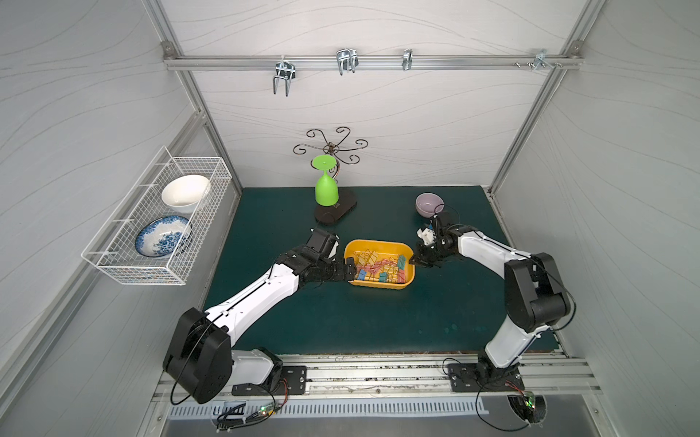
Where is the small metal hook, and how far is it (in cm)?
(407, 64), 80.0 cm
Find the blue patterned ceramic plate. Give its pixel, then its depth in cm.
(167, 235), 66.6 cm
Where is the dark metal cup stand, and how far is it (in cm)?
(347, 201), 118.3 cm
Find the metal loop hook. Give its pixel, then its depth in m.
(347, 59), 0.783 m
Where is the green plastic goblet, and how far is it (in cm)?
(327, 188), 91.4 cm
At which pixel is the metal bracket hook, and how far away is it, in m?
(540, 60), 0.787 m
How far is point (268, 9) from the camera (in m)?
0.743
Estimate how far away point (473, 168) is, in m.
1.190
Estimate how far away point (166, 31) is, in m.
0.756
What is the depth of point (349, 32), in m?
0.785
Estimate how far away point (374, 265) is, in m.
0.964
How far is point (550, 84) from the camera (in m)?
0.888
